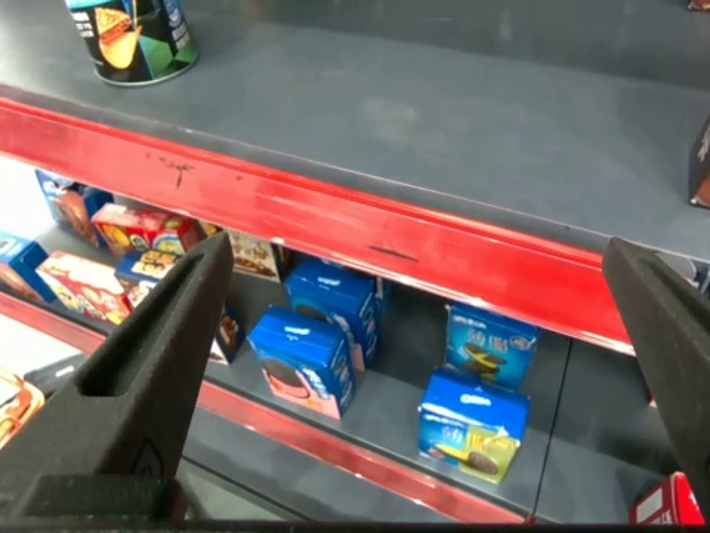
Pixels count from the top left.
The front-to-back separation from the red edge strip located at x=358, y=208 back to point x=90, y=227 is fifty-one centimetres.
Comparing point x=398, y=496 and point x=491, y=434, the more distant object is point x=398, y=496.
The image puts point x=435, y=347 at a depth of sixty-six centimetres.
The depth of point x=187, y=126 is twenty-nine centimetres.
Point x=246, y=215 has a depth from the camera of twenty-eight centimetres.
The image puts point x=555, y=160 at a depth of twenty-four centimetres.
